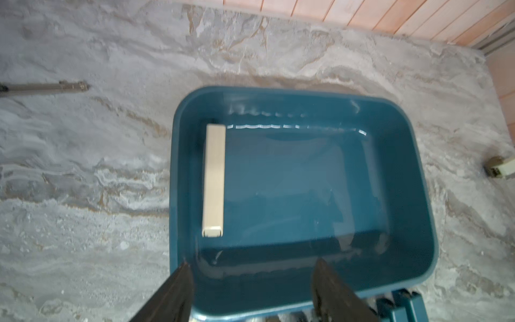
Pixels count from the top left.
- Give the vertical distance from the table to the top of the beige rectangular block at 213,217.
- approximately 4.0 cm
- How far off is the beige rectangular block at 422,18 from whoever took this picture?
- approximately 41.4 cm
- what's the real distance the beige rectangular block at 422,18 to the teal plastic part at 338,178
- approximately 43.0 cm
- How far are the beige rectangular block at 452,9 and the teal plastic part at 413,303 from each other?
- approximately 57.0 cm
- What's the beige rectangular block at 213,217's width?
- approximately 2.6 cm
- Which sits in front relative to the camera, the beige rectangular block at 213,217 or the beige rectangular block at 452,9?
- the beige rectangular block at 213,217
